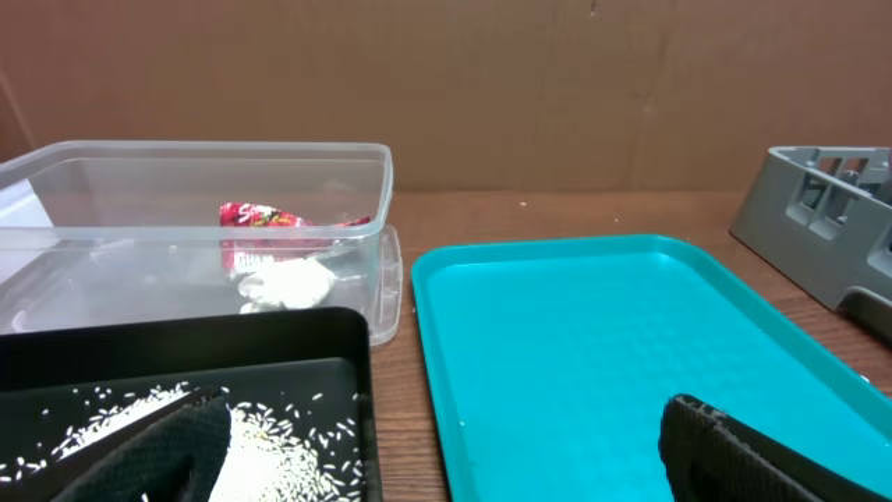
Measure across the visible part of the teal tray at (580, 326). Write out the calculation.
True span ≈ 30.4 cm
Edge pixels: (428, 372), (844, 364)
Span in pixels = sqrt((844 - 428)^2 + (372 - 364)^2) = 416 px
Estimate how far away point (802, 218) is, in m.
0.450
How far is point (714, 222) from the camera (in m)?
0.566
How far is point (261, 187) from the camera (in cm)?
44.6
